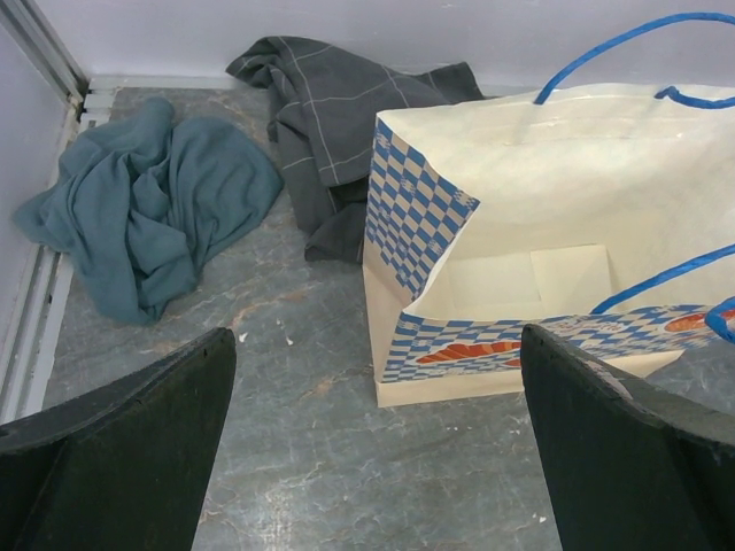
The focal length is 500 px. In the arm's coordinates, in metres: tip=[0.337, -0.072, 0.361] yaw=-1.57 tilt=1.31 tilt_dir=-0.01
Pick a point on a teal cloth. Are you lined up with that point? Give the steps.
Teal cloth: pixel (165, 189)
Going straight down, the gripper lands at: (361, 448)
Offset right in the picture ≈ -0.199 m
Offset up in the picture ≈ 0.238 m
Picture right, in the arm's axes = (cos(yaw), sin(yaw)) = (cos(-1.57), sin(-1.57)) = (0.001, -1.000)
Picture up, in the arm's axes = (-sin(yaw), cos(yaw)) = (1.000, 0.001)
Move = offset right × picture right + offset up × picture up = -0.199 × (0.001, -1.000) + 0.238 × (1.000, 0.001) = (0.238, 0.199) m
New position = tip + move = (0.337, -0.072) + (0.238, 0.199) = (0.575, 0.127) m
Distance to move = √(0.238² + 0.199²) = 0.310 m
Lined up (within 0.02 m)? 0.310 ≥ 0.02, so no
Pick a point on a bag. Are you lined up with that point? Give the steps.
Bag: pixel (541, 201)
Going straight down, the gripper lands at: (361, 448)
Offset right in the picture ≈ 0.143 m
Offset up in the picture ≈ 0.177 m
Picture right, in the arm's axes = (cos(yaw), sin(yaw)) = (cos(-1.57), sin(-1.57)) = (0.001, -1.000)
Picture up, in the arm's axes = (-sin(yaw), cos(yaw)) = (1.000, 0.001)
Move = offset right × picture right + offset up × picture up = 0.143 × (0.001, -1.000) + 0.177 × (1.000, 0.001) = (0.177, -0.143) m
New position = tip + move = (0.337, -0.072) + (0.177, -0.143) = (0.514, -0.215) m
Distance to move = √(0.177² + (-0.143)²) = 0.228 m
Lined up (within 0.02 m)? 0.228 ≥ 0.02, so no
